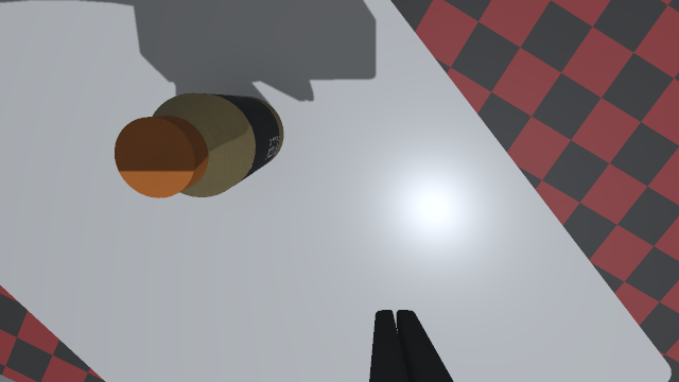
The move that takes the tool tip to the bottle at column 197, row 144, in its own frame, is 2.7 inches to the left, 1.3 inches up and 2.4 inches forward.
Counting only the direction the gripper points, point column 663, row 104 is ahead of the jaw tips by 6.9 inches.
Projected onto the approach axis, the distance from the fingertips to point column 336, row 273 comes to 6.8 inches.
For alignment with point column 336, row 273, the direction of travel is left.
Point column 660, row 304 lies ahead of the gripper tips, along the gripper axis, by 6.7 inches.
